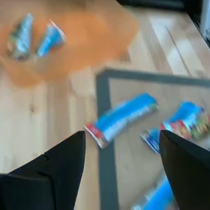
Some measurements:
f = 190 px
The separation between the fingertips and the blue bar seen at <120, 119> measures 18.3 cm.
